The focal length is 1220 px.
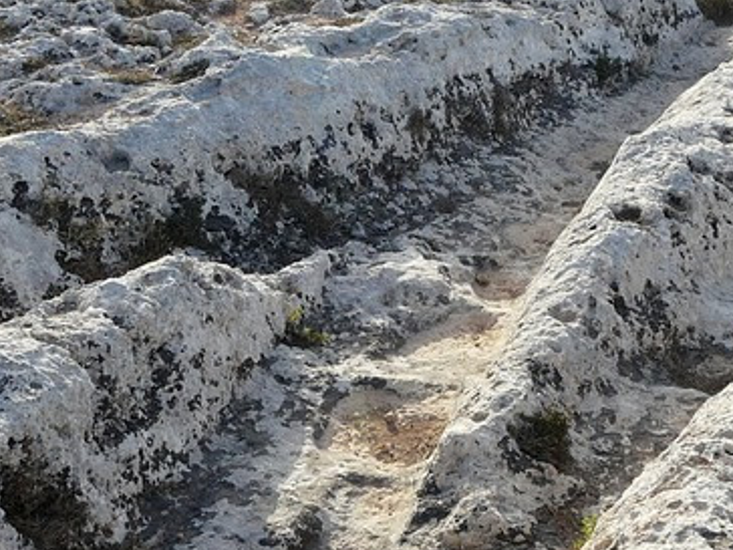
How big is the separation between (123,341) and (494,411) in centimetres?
233

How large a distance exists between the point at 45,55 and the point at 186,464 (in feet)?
19.2

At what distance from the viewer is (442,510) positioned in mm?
7158

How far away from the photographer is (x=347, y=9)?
13601 millimetres

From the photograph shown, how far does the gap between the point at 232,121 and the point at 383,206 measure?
1557mm

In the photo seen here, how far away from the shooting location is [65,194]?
9378 mm

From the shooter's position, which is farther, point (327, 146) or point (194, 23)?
point (194, 23)

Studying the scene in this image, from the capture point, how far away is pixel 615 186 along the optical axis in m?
10.0

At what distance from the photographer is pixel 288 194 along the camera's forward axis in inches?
416

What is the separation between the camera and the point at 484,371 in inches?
338

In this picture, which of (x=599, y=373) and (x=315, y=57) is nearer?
(x=599, y=373)

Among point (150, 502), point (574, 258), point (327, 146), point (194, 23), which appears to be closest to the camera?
point (150, 502)

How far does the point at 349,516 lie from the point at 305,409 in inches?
44.8

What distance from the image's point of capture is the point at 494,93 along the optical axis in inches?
502

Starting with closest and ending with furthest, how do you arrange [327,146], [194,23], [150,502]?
[150,502] → [327,146] → [194,23]

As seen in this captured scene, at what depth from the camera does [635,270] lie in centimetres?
892

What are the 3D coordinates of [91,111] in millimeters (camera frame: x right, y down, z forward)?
(-2447, -1451, 10828)

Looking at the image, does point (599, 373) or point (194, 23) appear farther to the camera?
point (194, 23)

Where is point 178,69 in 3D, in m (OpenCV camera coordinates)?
(-1.79, -1.96, 11.60)

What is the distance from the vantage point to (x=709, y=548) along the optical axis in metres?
5.31

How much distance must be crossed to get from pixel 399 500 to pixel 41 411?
226 cm

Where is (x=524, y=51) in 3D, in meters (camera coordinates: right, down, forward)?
(1.74, -2.46, 13.39)

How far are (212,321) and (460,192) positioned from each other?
3.96 metres
